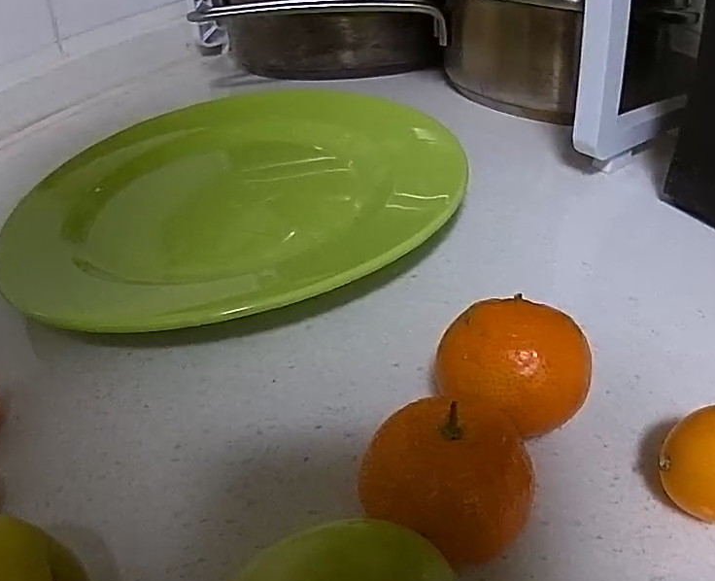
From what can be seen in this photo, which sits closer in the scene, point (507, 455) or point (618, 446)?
point (507, 455)

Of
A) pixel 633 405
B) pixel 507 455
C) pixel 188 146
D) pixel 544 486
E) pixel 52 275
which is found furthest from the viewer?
pixel 188 146

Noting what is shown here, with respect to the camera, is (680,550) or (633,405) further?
(633,405)

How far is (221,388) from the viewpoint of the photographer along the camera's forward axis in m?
0.188

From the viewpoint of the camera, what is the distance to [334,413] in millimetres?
177

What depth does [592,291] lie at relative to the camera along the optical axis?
8.65 inches

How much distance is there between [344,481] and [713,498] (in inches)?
3.94

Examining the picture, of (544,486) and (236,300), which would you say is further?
(236,300)

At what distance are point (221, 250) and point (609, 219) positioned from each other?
17.4 centimetres

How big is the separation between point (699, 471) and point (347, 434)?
99 millimetres

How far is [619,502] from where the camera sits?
14.6 centimetres

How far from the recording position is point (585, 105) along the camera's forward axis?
268 millimetres

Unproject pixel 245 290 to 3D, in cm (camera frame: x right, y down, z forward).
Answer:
(-3.8, -0.1, 20.3)

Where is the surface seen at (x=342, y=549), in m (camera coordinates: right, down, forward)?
(-0.002, 0.042, 0.092)

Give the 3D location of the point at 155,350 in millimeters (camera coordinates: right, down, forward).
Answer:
(-72, 19, 206)

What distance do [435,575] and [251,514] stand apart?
72 mm

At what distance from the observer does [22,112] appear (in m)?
0.455

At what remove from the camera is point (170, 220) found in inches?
10.71

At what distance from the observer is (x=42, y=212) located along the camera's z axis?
27.4cm

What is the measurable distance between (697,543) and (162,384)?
17.2cm

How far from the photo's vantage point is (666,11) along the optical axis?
0.967 ft

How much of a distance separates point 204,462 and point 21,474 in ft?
0.211

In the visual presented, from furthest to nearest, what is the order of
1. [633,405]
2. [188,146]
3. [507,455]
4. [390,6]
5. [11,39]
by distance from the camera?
[11,39]
[390,6]
[188,146]
[633,405]
[507,455]
